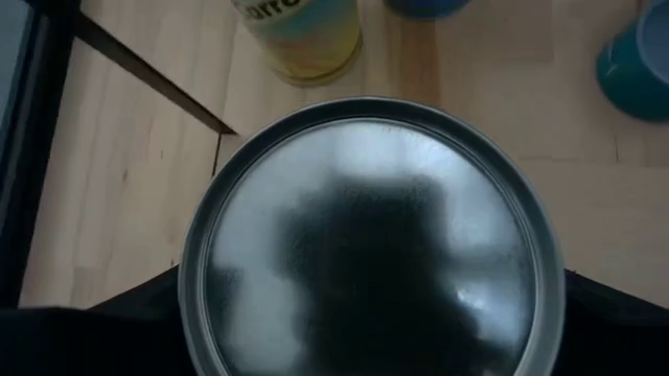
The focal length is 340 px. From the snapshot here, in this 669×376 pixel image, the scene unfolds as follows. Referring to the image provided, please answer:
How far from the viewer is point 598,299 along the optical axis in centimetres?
6.4

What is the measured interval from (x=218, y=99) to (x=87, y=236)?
0.413ft

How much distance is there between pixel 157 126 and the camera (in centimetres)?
22.2

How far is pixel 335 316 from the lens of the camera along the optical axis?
60 millimetres

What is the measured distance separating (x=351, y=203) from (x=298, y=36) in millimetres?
124

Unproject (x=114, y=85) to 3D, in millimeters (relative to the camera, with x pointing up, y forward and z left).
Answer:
(74, 233, 155)

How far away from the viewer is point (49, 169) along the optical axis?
0.232m

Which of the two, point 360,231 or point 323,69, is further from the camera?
point 323,69

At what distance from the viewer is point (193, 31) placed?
22.3 centimetres

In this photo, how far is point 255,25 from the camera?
0.504 feet

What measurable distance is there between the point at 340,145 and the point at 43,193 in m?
0.263

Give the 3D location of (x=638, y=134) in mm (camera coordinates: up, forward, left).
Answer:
(31, 177, -159)

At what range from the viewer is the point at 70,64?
0.241 meters

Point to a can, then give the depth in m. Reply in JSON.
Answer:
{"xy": [371, 240], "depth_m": 0.062}

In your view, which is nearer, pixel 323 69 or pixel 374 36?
pixel 323 69

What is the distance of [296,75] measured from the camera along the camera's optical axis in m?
0.196

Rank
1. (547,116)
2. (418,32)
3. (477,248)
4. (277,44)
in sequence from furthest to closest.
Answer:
(418,32) → (547,116) → (277,44) → (477,248)

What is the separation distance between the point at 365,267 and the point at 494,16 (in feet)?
0.682
